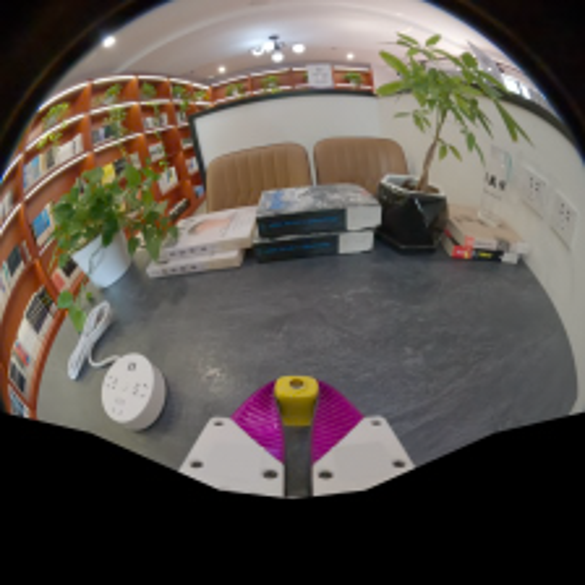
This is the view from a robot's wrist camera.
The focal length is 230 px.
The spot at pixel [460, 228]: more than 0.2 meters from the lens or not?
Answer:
Yes.
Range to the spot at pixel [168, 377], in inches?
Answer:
9.7
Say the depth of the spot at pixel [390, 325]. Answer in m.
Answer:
0.268
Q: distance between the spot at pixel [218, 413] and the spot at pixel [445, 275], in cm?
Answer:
38.3
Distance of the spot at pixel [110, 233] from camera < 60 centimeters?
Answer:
Yes.
